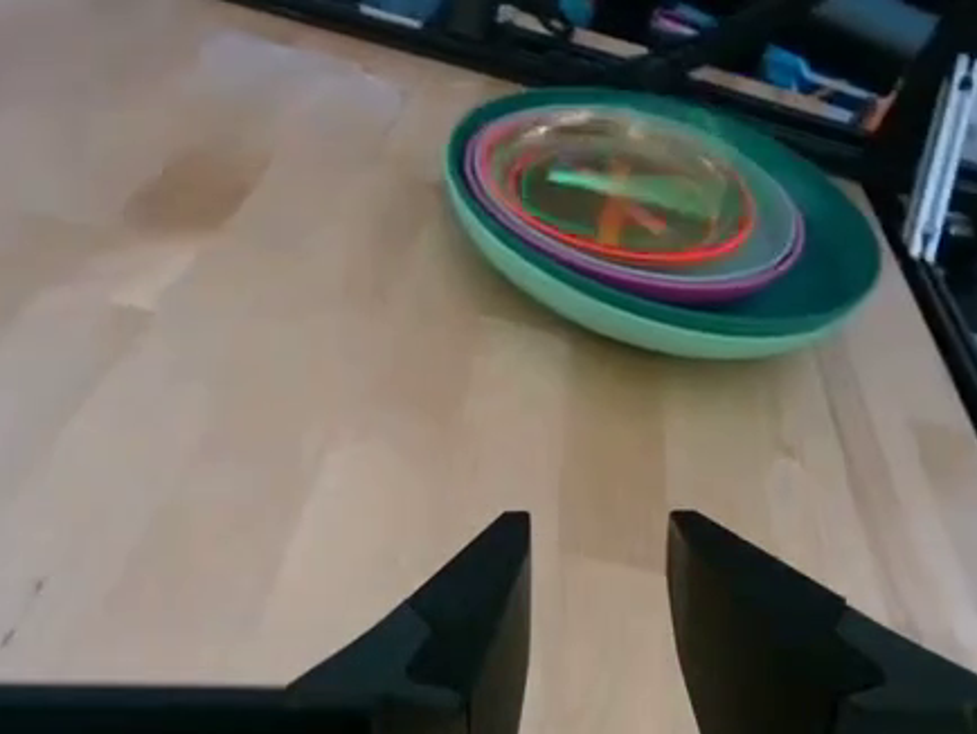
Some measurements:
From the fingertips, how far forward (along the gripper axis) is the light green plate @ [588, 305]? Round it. 9 in
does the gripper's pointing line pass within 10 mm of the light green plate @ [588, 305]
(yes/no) no
